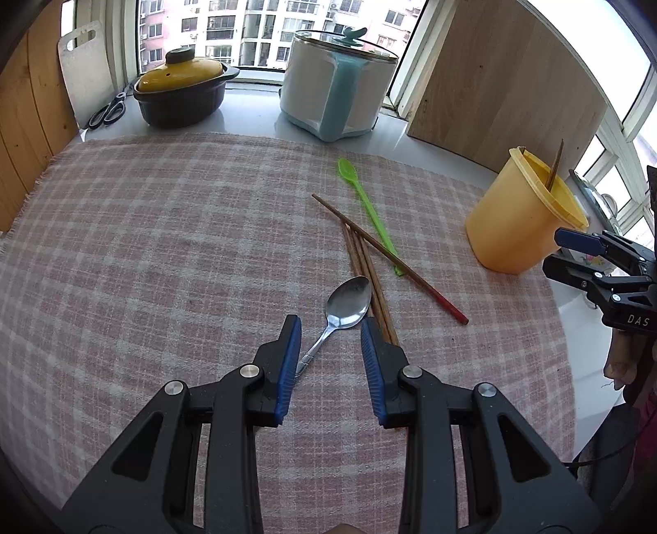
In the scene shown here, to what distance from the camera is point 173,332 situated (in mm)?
172

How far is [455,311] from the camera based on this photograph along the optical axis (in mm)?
240

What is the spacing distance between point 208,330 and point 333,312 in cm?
10.7

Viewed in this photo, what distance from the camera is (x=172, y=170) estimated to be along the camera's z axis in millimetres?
257

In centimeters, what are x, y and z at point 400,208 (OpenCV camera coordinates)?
(9.0, -6.6, 30.9)

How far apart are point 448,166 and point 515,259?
0.781 feet

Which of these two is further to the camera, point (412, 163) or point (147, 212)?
point (412, 163)

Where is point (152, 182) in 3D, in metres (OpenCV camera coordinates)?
(-0.214, -0.092, 0.241)

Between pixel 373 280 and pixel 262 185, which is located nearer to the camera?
pixel 373 280

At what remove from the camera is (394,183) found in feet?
1.092

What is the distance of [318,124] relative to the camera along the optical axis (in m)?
0.326

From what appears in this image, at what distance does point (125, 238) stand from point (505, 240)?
425 millimetres

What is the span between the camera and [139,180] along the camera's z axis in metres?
0.238

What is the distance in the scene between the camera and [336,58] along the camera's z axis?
0.235 metres

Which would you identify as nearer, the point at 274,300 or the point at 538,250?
the point at 274,300

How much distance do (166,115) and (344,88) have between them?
0.853ft

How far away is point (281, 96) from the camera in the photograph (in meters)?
0.343

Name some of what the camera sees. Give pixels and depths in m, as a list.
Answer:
- yellow tub [522,224]: 0.221 m
- metal spoon [347,306]: 0.218 m
